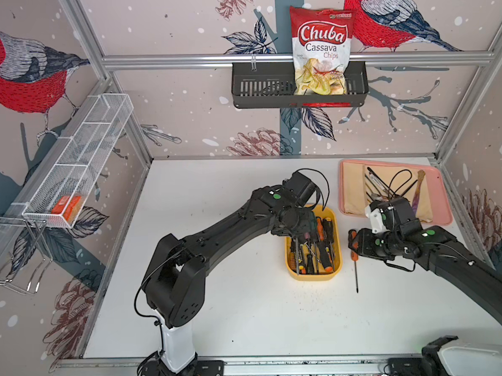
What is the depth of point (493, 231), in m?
0.98
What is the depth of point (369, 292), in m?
0.88
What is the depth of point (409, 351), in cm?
78.1
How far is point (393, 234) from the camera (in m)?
0.70
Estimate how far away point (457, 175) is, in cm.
118.1
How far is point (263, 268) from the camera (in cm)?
92.6
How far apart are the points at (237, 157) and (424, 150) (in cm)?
76.7
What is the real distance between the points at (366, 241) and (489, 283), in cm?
28.6
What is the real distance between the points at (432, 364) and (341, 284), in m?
0.30
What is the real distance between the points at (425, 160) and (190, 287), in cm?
106.1
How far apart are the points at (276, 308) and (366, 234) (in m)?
0.33
